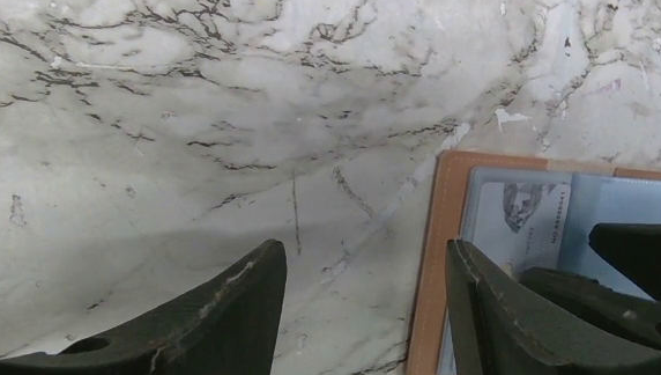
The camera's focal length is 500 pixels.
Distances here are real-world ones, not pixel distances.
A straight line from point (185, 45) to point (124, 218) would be six centimetres long.
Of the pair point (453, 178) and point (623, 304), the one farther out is point (453, 178).
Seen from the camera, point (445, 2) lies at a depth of nineteen centimetres.
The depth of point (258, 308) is twelve centimetres.
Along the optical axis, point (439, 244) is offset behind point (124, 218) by four centimetres.
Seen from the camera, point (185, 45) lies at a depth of sixteen centimetres.
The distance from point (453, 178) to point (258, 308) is eleven centimetres.
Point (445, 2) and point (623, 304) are thirteen centimetres apart.
